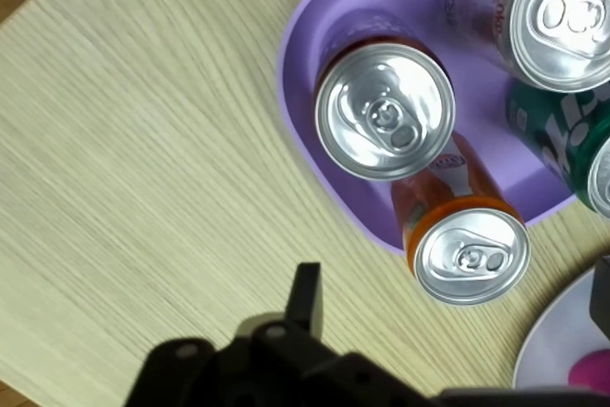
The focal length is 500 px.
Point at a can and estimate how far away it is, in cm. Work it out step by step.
Location: (384, 89)
Opposite edges: (316, 95), (453, 95)
Apparent span = 453 - 316 = 137 px
Real span ≈ 5.2 cm
Distance = focal length × real span / apparent span = 500 × 5.2 / 137 = 19.0 cm
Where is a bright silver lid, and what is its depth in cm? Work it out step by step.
Location: (473, 250)
Opposite edges: (420, 282), (526, 229)
Apparent span = √((526 - 420)² + (282 - 229)²) = 119 px
Real span ≈ 5.3 cm
Distance = focal length × real span / apparent span = 500 × 5.3 / 119 = 22.3 cm
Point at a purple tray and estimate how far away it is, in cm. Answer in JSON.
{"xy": [534, 191], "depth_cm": 32.3}
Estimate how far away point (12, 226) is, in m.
0.321
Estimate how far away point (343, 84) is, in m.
0.184
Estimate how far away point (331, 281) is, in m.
0.359
